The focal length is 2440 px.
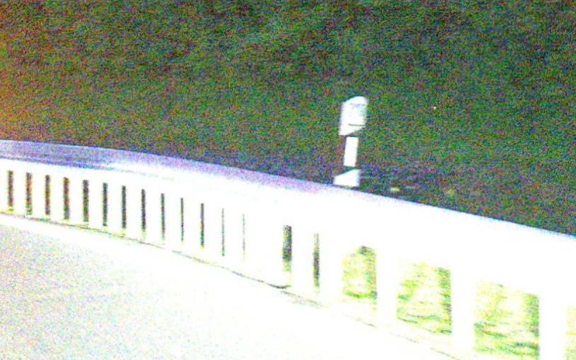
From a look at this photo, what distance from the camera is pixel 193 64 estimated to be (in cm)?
3089

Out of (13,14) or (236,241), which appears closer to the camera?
(236,241)

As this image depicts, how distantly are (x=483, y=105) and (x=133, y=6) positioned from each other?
34.6 feet

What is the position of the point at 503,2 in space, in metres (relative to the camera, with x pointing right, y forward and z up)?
(2.02, 22.93, 1.66)

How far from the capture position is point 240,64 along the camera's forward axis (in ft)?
97.6

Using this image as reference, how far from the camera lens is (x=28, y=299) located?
1646 centimetres

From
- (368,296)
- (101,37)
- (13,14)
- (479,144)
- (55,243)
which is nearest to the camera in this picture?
(368,296)

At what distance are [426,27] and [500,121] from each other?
3.87 metres

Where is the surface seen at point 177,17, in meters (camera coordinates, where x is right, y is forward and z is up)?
(-1.43, 31.43, 2.09)

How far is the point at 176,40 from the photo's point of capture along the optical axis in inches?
1240

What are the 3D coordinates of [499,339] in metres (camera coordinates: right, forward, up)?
(1.19, 13.82, -0.90)

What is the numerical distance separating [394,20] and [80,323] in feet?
39.4

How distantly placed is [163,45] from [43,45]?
4.14 m

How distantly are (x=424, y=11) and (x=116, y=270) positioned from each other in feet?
25.0

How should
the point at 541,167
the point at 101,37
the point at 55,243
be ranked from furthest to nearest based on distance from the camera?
1. the point at 101,37
2. the point at 55,243
3. the point at 541,167

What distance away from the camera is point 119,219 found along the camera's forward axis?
22.5 meters

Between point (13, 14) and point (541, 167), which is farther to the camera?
point (13, 14)

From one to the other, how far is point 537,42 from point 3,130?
10631 mm

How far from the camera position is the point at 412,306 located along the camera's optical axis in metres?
14.3

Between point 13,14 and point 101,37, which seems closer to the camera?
point 101,37

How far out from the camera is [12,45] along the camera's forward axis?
36.1m

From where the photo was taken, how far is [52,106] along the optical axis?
3118 centimetres

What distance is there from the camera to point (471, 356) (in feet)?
42.4
